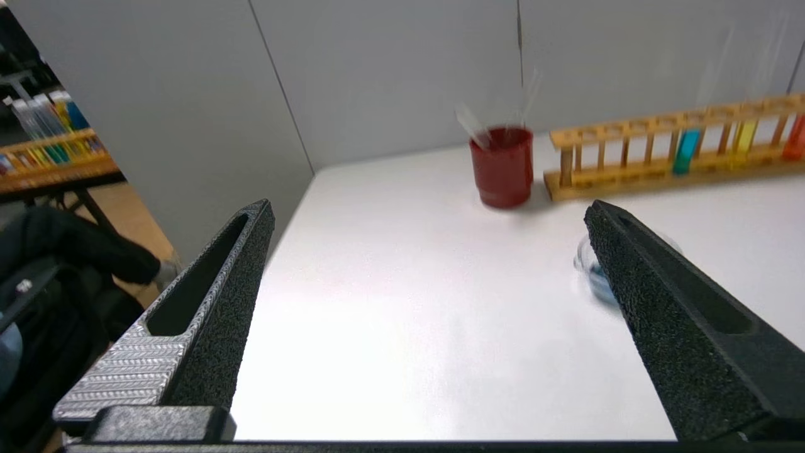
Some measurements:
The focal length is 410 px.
- Report x, y, z in inches for the blue tube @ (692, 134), relative to the camera, with axes x right, y up, z backward.
= (13.7, 4.1, -18.7)
- With axes x right, y up, z backward, give the vector in inches that goes from the camera to the red cup.
= (5.1, 3.0, -19.9)
